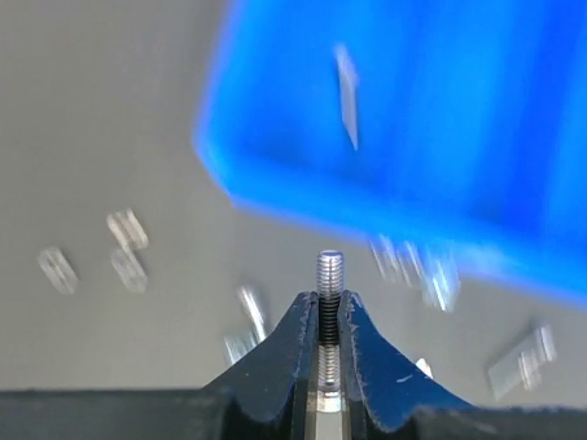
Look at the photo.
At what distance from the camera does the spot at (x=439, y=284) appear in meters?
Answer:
It's roughly 0.304 m from the lens.
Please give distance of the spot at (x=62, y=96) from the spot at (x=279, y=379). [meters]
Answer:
Straight line: 0.276 m.
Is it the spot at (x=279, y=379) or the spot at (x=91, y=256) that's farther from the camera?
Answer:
the spot at (x=91, y=256)
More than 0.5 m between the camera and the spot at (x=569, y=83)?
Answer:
no
